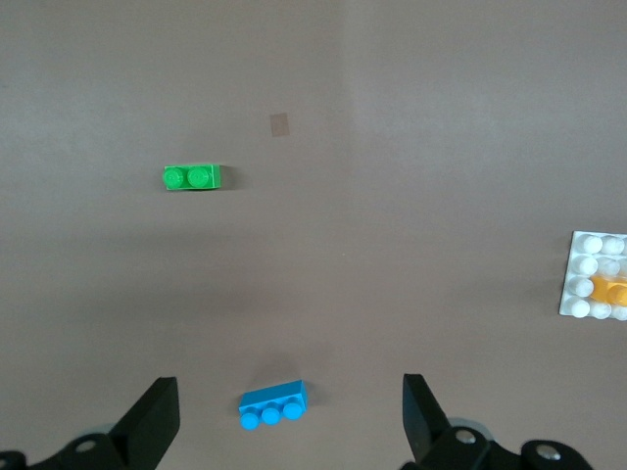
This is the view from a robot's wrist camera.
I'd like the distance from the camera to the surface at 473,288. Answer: 558 millimetres
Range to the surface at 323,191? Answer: 534 millimetres
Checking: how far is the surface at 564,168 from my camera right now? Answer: 529 millimetres
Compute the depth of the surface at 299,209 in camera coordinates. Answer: 538 millimetres
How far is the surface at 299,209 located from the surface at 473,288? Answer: 282 millimetres
